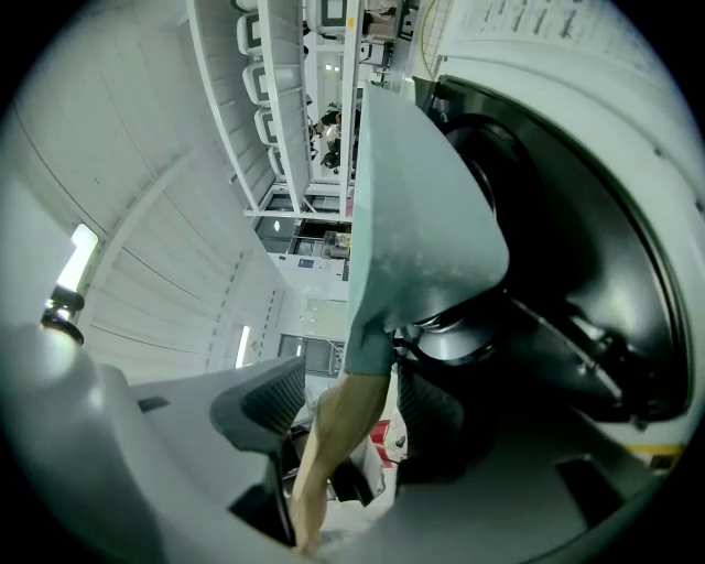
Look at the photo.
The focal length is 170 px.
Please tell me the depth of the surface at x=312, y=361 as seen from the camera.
392.0 centimeters
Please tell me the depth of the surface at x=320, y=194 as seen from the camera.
522.4 centimeters
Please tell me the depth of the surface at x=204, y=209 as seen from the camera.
162.3 centimeters
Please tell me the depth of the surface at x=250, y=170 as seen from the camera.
114.3 centimeters
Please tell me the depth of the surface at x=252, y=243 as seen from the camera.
276.5 centimeters
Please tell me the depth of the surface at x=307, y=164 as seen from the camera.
143.7 centimeters
